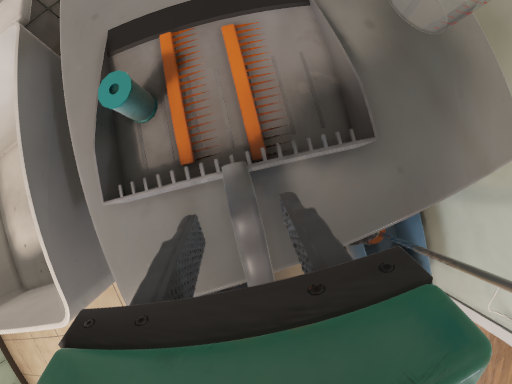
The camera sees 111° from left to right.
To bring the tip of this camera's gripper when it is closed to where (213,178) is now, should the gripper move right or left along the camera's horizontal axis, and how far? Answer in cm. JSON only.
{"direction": "left", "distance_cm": 2.6}

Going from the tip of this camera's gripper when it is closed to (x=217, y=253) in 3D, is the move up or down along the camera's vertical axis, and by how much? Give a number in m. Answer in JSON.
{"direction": "down", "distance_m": 0.041}

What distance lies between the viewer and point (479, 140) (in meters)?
0.248

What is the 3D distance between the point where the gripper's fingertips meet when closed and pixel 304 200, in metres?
0.089

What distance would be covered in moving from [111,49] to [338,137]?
10.46 inches

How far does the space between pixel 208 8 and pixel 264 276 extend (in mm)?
280

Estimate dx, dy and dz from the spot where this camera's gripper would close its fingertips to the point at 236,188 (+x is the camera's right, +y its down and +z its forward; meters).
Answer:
(-0.004, -0.022, 0.015)

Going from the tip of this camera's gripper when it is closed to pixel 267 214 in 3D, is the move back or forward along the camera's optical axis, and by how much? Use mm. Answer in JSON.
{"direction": "forward", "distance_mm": 68}

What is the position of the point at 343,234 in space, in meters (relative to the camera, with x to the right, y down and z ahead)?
(0.087, 0.042, 0.252)

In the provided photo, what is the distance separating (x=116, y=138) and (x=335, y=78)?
9.29 inches

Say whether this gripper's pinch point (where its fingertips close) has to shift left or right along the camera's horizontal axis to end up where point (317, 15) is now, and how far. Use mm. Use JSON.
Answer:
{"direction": "right", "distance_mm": 77}

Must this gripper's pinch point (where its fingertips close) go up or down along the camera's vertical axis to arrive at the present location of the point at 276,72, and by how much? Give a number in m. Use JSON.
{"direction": "up", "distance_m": 0.138}

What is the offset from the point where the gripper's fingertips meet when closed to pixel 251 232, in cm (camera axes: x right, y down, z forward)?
(0.7, 1.1, 1.3)

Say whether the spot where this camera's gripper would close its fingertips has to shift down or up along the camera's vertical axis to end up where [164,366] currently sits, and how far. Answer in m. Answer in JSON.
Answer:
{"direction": "down", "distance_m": 0.020}

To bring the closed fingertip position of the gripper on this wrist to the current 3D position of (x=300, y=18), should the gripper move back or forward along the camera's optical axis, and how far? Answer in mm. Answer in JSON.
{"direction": "forward", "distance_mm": 59}

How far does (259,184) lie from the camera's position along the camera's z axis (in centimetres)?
25.2

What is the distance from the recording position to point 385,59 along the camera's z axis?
0.247 metres

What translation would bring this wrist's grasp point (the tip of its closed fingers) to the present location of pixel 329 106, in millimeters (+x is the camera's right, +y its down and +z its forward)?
(83, -104, 62)

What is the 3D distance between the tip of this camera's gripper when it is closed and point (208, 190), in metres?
0.080

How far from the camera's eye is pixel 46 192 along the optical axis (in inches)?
11.02
